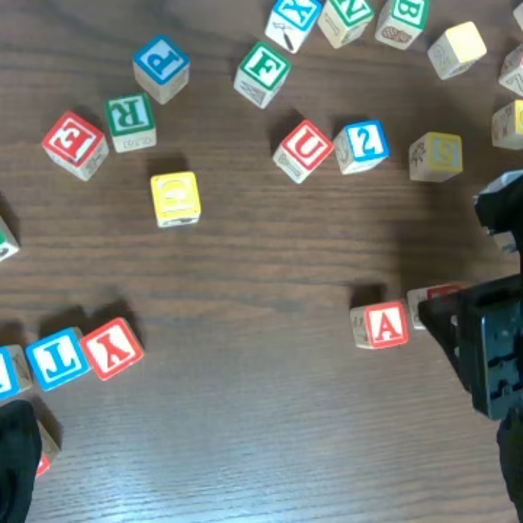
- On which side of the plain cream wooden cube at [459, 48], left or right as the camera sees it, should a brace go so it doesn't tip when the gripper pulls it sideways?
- Left
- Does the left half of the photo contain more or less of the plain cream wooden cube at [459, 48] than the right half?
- Less
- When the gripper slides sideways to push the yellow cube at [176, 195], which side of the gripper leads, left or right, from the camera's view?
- Left
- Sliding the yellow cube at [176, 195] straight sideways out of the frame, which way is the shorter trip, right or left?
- Left
